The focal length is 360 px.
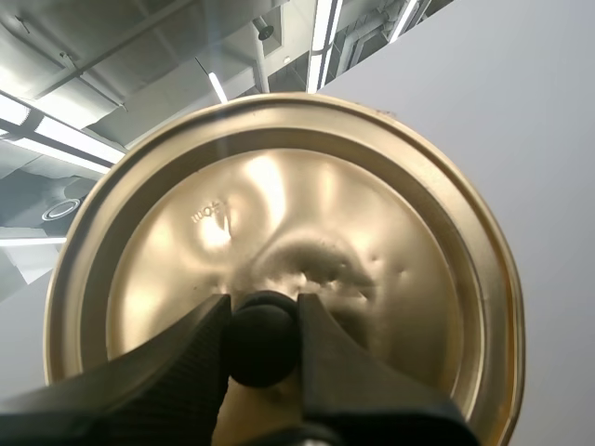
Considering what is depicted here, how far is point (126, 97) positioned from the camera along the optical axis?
5.819ft

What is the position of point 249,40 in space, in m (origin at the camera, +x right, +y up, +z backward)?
(-0.273, 0.912, -1.803)

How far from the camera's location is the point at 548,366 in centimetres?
39.4

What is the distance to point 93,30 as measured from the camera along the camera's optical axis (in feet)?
4.407

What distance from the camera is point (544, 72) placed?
47.0 cm

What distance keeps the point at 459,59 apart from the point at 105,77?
160.9cm

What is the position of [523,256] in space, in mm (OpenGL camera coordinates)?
(252, -40, -411)

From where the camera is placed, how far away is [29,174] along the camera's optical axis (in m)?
1.803

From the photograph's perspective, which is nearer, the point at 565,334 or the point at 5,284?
the point at 565,334

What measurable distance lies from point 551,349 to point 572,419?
79 millimetres

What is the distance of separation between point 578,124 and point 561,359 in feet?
0.937

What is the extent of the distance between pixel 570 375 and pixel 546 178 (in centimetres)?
22.6

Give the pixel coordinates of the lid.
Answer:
(280, 214)

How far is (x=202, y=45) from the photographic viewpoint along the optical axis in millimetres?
1684

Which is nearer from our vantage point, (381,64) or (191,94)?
(381,64)

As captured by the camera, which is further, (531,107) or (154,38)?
(154,38)

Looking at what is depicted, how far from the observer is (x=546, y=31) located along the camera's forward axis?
49.0 centimetres

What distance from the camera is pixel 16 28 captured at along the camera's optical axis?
1215 millimetres
